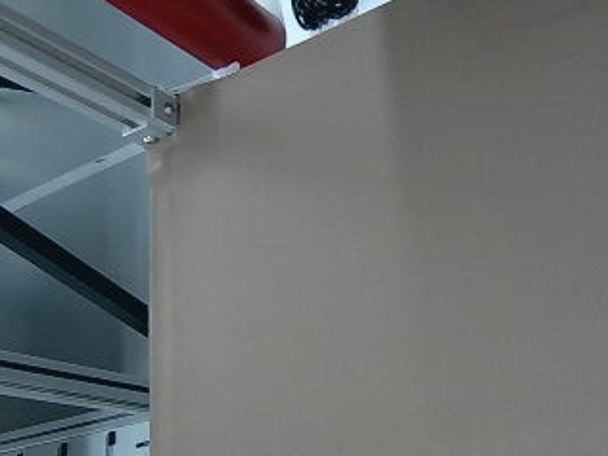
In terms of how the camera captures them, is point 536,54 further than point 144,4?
No

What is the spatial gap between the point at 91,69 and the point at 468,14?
276mm

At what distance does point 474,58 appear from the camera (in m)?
0.549

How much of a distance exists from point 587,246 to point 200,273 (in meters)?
0.303

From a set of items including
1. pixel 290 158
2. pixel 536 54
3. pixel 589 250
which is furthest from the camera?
pixel 290 158

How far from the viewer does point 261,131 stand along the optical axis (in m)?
0.669

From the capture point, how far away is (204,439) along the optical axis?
607 mm

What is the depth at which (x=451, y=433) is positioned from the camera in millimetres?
486

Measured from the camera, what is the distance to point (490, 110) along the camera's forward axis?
53.1 centimetres

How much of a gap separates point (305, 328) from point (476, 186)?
0.478 ft

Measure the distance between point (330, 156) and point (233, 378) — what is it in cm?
16.6

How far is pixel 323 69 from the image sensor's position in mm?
644

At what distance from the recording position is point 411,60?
58.7 centimetres

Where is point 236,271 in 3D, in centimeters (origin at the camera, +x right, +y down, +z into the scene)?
(-4.8, 3.1, 64.0)

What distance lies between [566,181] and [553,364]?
0.331 ft

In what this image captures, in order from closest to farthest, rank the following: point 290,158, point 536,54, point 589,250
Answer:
point 589,250
point 536,54
point 290,158

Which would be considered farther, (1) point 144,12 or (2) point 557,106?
(1) point 144,12

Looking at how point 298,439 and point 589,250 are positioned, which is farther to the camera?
point 298,439

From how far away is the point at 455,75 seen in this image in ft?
1.828

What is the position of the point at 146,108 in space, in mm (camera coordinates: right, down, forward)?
(-121, -92, 703)

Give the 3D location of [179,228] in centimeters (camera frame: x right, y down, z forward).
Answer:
(-9.6, 0.1, 69.5)

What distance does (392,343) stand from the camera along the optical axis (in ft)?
1.736

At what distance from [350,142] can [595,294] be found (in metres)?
0.214
